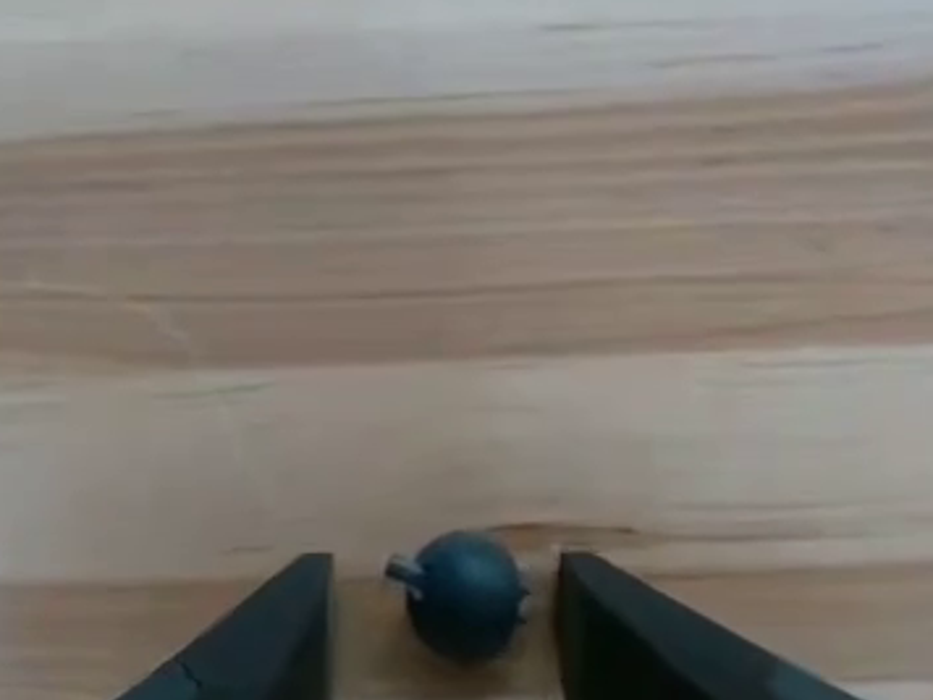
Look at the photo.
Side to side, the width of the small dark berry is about 0.015 meters.
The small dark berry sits 0.103 meters from the camera.
